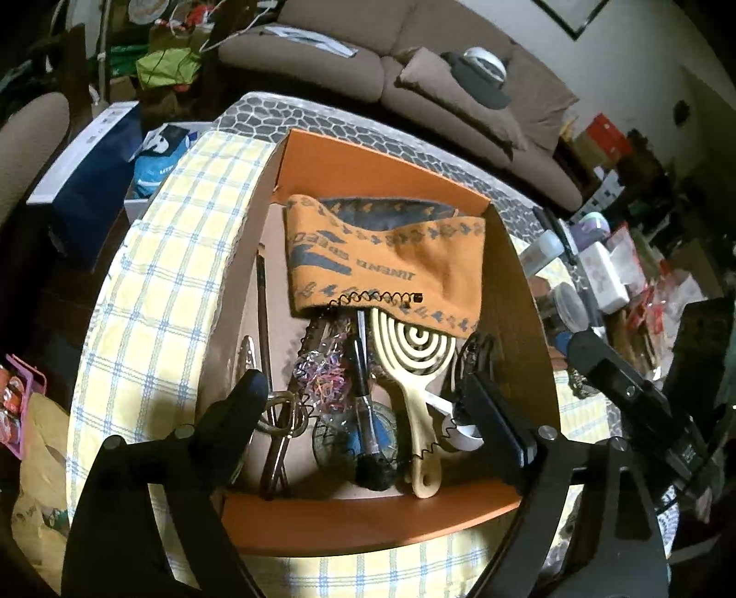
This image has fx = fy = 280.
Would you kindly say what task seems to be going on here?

Probably picking up or sorting small items.

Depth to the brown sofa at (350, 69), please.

Roughly 28.4 inches.

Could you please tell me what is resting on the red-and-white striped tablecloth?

An open box, but the cloth is yellow, white and blue checked.

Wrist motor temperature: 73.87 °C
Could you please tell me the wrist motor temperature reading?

73.87 °C

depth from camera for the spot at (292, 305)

I'd estimate 9.3 inches.

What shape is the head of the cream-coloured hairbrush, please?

Its head is a rounded oval with curved, ring-like openings.

